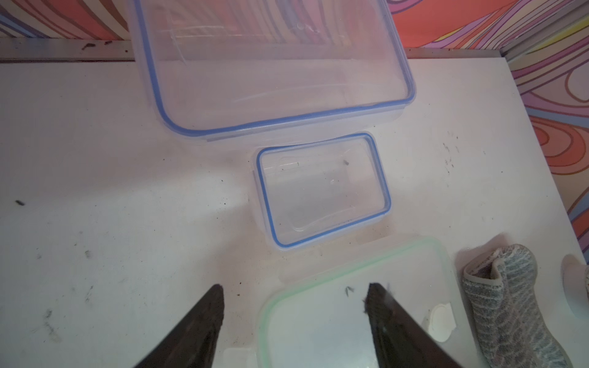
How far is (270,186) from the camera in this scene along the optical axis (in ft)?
0.749

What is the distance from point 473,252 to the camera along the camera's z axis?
1.045 feet

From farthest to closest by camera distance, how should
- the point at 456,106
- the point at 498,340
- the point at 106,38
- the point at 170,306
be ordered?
the point at 456,106, the point at 498,340, the point at 106,38, the point at 170,306

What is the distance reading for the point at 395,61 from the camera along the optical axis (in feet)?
0.707

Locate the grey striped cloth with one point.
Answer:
(503, 303)

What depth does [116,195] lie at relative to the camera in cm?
18.1

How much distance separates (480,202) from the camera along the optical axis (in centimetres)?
34.6

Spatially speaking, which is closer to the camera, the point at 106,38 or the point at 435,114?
the point at 106,38

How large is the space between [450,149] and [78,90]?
1.589ft

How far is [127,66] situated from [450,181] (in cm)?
44.9

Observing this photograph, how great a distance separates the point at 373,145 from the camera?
28.6 centimetres

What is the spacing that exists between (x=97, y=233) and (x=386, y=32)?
1.075 feet

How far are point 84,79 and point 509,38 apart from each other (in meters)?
0.771

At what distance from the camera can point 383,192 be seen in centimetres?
27.5

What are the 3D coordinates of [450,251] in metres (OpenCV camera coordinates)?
(0.228, 0.097, 0.303)

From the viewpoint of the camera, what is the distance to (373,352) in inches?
6.59

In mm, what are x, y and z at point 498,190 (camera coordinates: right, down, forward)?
(366, 16, 370)

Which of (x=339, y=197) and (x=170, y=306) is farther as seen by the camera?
(x=339, y=197)
